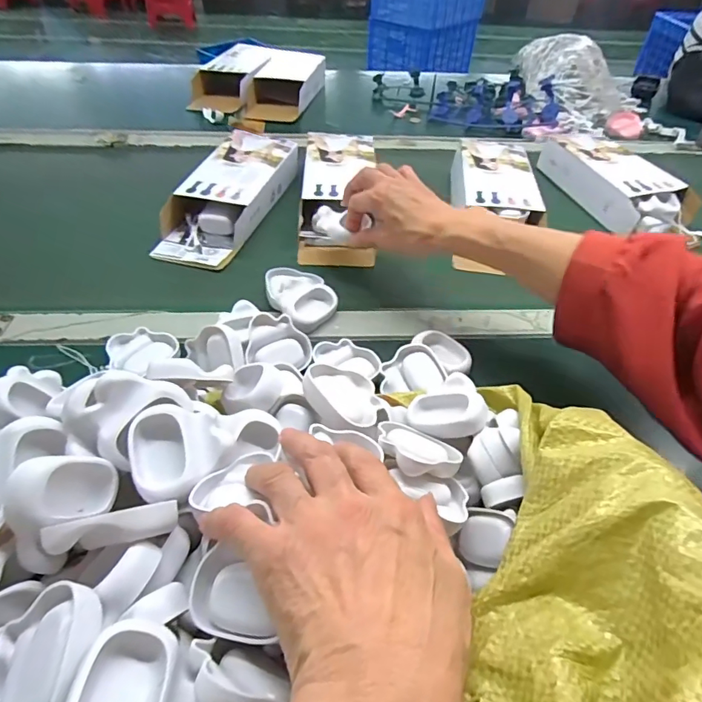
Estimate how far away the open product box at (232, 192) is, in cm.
61.0
